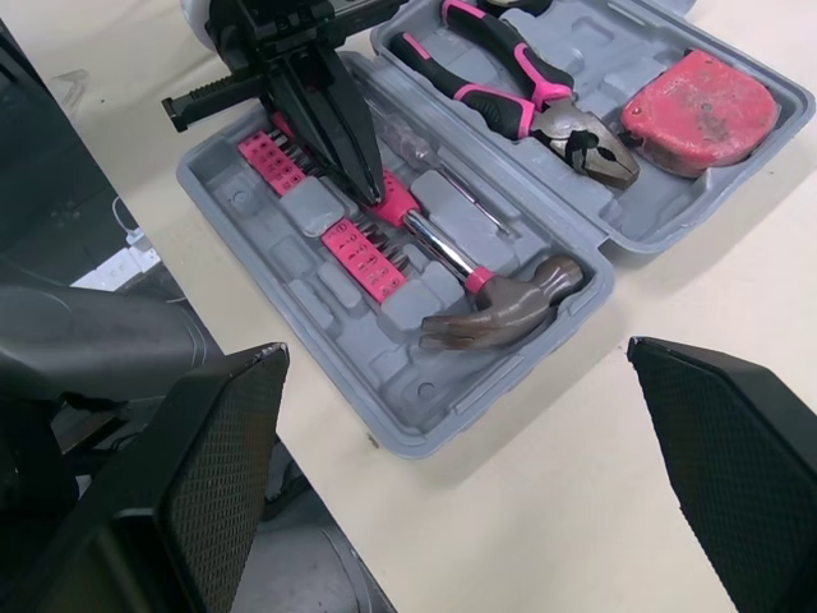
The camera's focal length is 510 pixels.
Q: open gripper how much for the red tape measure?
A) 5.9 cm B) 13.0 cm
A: A) 5.9 cm
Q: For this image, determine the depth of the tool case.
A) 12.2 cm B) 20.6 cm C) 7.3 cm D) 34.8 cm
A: B) 20.6 cm
